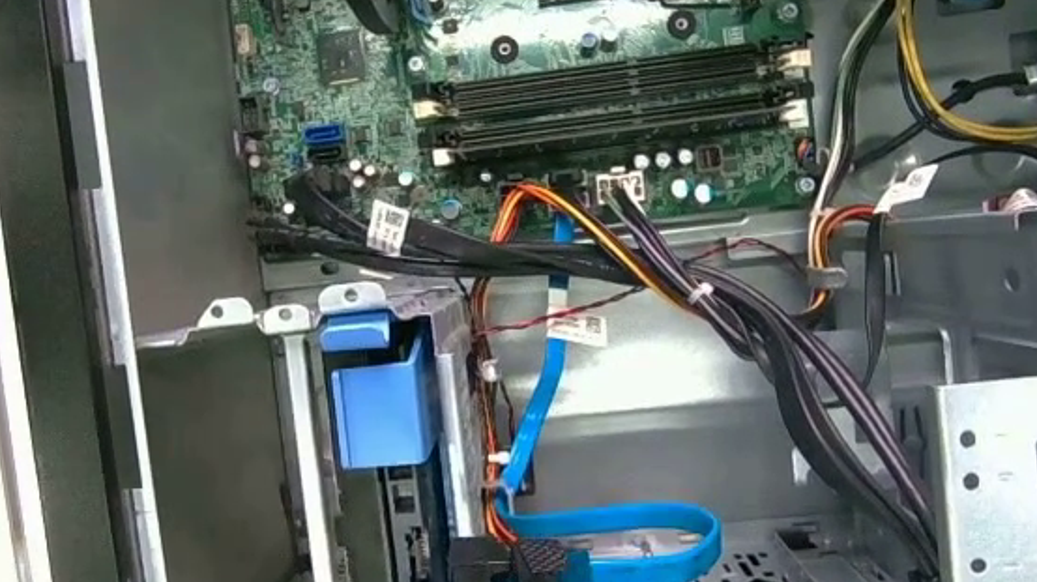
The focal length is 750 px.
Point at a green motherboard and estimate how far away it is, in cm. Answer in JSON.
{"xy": [530, 62], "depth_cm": 32.0}
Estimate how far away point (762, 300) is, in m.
0.26
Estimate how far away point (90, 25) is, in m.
0.18
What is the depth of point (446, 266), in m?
0.27
